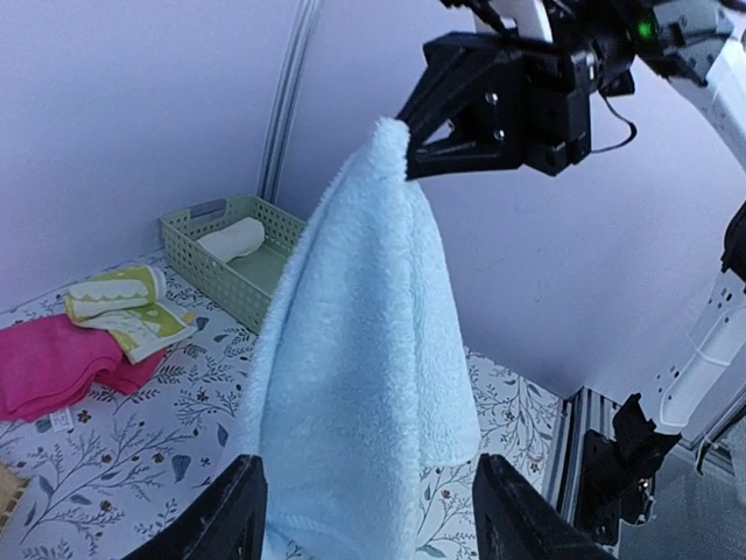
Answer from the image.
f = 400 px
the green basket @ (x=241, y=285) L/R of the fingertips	left
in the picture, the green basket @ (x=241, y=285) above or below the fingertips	above
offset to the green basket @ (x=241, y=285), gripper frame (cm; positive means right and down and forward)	[-16.8, 14.0, 38.3]
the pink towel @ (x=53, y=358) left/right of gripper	left
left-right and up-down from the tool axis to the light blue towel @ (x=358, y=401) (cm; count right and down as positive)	[-0.6, 3.9]
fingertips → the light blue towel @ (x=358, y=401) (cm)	8.0
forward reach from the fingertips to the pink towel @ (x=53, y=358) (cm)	21.1
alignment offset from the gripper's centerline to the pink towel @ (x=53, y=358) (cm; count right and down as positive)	[-36.5, 15.1]
